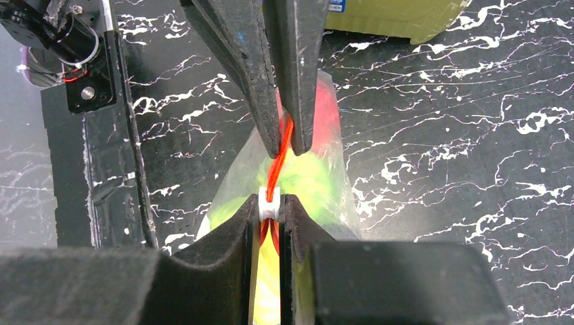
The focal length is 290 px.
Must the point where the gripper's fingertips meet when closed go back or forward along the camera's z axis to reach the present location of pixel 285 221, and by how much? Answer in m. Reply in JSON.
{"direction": "back", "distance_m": 0.030}

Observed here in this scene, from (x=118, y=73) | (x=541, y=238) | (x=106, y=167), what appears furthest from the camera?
(x=118, y=73)

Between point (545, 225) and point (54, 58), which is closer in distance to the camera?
point (545, 225)

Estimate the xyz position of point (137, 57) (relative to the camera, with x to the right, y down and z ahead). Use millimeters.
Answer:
(-229, -164, 444)

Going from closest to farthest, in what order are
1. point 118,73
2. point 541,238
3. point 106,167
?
point 541,238, point 106,167, point 118,73

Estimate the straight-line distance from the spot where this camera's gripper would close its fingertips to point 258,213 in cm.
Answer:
2.3

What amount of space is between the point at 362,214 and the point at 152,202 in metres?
0.279

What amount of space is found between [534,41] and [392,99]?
21.8cm

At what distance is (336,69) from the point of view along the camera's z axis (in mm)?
418

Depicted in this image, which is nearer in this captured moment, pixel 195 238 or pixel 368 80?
pixel 195 238

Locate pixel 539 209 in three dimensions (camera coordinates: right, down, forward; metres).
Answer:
(0.313, 0.055, 0.360)

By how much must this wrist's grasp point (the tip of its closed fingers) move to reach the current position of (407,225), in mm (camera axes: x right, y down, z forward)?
(158, 58, 217)

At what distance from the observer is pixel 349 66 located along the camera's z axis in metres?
0.418

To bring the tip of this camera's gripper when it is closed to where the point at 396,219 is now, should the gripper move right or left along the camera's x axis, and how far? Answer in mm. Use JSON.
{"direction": "right", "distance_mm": 146}

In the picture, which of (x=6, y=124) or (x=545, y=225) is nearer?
(x=545, y=225)

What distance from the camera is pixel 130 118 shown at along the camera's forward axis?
1.391 feet

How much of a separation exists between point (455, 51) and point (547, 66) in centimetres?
12.3

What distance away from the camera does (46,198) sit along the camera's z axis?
40.6 centimetres

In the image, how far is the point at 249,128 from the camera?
0.408m

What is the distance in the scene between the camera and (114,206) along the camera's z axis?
39.8cm

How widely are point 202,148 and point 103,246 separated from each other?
18.4 cm

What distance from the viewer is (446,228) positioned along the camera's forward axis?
0.363 metres

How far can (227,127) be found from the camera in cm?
41.0

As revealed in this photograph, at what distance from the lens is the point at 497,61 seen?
1.329 ft

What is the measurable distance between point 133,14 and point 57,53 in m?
0.126

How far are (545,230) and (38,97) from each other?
724mm

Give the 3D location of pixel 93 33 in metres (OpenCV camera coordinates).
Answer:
(-0.288, -0.196, 0.432)
